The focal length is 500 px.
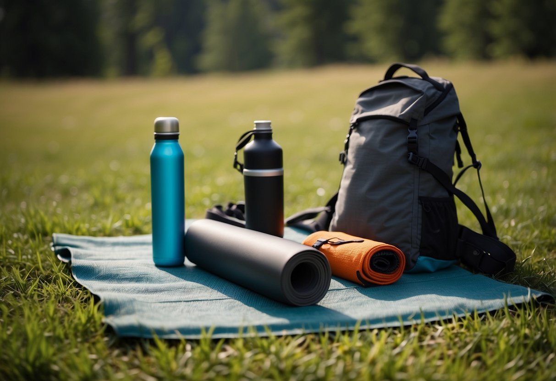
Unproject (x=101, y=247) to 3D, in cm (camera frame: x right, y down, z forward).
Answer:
(-124, 40, 352)

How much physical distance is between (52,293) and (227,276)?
0.89m

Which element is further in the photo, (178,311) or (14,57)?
(14,57)

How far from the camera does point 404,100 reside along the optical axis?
10.0ft

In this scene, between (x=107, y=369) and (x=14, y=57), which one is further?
(x=14, y=57)

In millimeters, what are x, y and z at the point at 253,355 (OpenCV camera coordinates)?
(-93, 631, 1932)

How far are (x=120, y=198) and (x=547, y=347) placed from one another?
4.42 metres

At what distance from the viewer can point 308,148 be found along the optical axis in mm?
8820

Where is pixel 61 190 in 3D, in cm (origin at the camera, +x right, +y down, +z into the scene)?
(-265, 0, 618)

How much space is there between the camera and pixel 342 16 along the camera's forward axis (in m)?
42.9

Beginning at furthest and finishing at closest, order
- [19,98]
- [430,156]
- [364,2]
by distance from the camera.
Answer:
[364,2] → [19,98] → [430,156]

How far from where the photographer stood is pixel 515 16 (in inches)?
1307

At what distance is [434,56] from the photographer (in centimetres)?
4075

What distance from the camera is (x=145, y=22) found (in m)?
44.8

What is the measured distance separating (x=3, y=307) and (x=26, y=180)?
15.8 ft

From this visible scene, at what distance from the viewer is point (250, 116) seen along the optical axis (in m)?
14.4

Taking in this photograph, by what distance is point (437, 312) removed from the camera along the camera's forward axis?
231 cm

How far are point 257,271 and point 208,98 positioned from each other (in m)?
16.4

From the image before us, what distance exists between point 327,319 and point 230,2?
167 feet

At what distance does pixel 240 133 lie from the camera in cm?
1158

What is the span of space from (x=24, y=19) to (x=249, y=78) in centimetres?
2337

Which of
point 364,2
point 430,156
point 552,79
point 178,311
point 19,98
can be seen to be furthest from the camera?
point 364,2

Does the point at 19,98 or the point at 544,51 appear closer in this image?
the point at 19,98
